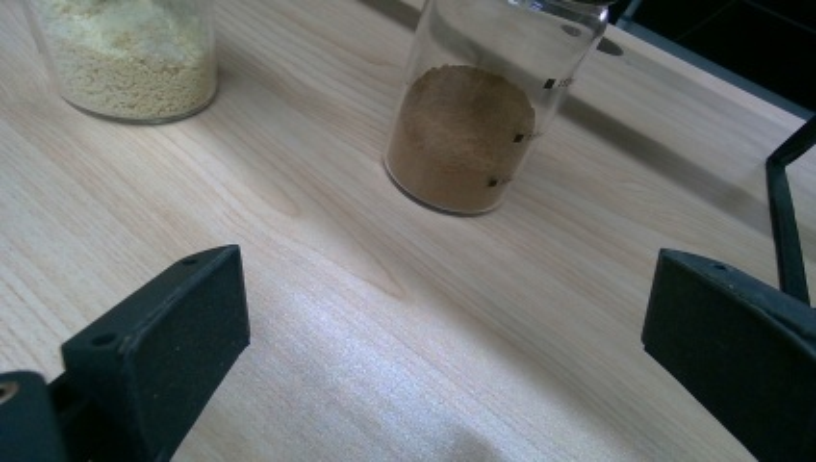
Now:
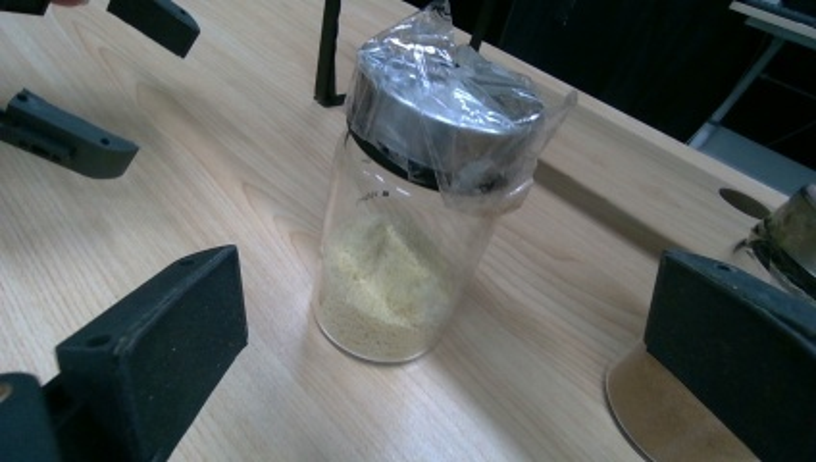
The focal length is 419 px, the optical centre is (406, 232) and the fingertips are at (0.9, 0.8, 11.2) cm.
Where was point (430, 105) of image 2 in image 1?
out of view
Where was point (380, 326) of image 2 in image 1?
[95, 56]
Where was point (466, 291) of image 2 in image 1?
[243, 70]
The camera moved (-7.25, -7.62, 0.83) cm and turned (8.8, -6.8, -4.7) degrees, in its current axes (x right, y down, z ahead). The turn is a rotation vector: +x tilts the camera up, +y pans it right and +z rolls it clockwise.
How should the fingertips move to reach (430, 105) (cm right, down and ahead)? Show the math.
In image 1: out of view, so can't triangulate
Depth by eye: about 10.1 cm
Right of the camera = (x - centre x) * depth / focal length = (430 - 406) * 10.1 / 419 = 0.6 cm
Down from the camera = (y - centre y) * depth / focal length = (105 - 232) * 10.1 / 419 = -3.1 cm
From the fingertips = (right, down, depth) - fingertips = (0.6, -3.1, 10.1) - (0.9, 0.8, 11.2) = (-0.3, -3.9, -1.1) cm
Between the fingers? no
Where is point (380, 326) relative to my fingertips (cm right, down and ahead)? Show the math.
In image 1: (95, 56)
Lens distortion: small
With the camera's turn undone = (95, 56) rotated by (-8.8, 6.8, 4.7) degrees = (190, 118)
Shift in y = 118 - 326 = -208 px
Pixels from centre = 118 - 232 = -114 px
Depth = (focal length * move down - pixels from centre * move ahead) / shift = (419 * (-7.62) - (-114) * 0.83) / (-208) = (-3192.78 - (-94.62)) / (-208) = -3098.16 / (-208) = 14.9 cm
Right of the camera = (x - centre x) * depth / focal length = (380 - 406) * 14.9 / 419 = -0.9 cm
Down from the camera = (y - centre y) * depth / focal length = (326 - 232) * 14.9 / 419 = 3.3 cm
From the fingertips = (right, down, depth) - fingertips = (-0.9, 3.3, 14.9) - (0.9, 0.8, 11.2) = (-1.8, 2.5, 3.7) cm
Between the fingers? no
